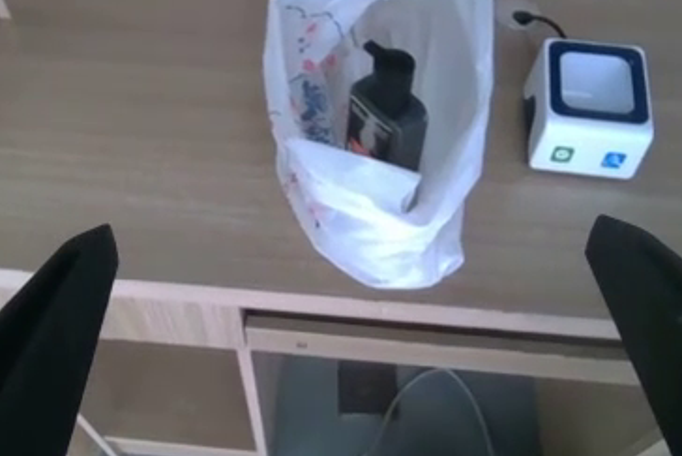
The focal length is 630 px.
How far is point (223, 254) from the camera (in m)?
0.532
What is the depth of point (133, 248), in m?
0.536
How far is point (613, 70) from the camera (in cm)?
56.7
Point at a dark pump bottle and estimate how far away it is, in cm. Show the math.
Position in the image: (386, 122)
Opposite edges: (350, 97), (426, 112)
Size in the image = sqrt((426 - 350)**2 + (112 - 97)**2) = 77 px
Real size ~ 6.2 cm
Depth = focal length * real size / size in the image = 630 * 6.2 / 77 = 50.7 cm
